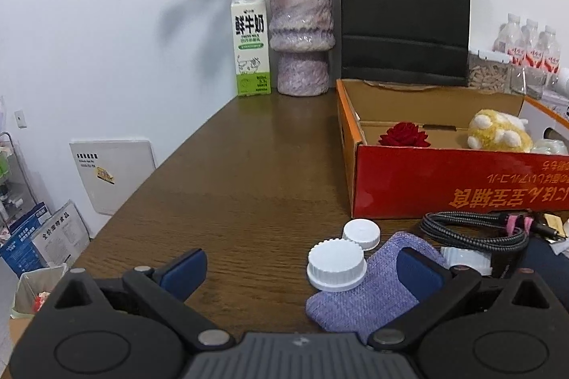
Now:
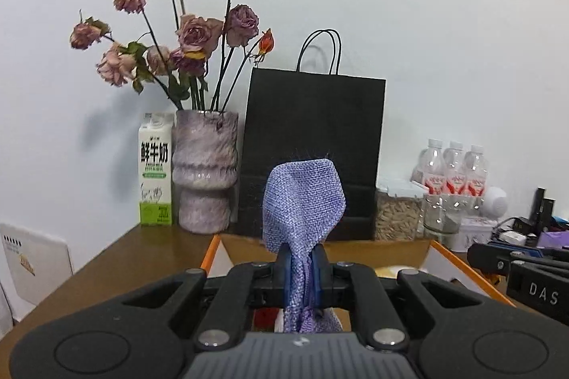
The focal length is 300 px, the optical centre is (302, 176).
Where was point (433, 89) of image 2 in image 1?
out of view
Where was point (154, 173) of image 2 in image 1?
[251, 44]
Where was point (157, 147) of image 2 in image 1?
[252, 19]
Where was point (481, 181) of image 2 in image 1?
[556, 59]
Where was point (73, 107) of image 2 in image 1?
[146, 5]
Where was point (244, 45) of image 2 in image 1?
out of view
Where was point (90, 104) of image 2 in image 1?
out of view
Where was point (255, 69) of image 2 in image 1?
out of view
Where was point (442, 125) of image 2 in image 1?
[518, 4]
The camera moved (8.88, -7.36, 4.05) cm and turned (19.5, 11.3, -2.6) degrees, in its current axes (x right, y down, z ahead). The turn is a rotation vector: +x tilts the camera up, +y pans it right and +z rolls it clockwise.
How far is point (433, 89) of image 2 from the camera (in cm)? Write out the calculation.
In image 1: out of view, so can't triangulate
Depth: about 64.3 cm
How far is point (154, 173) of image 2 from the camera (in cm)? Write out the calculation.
In image 1: (251, 44)
Lens distortion: too large to triangulate
Depth: about 56.4 cm
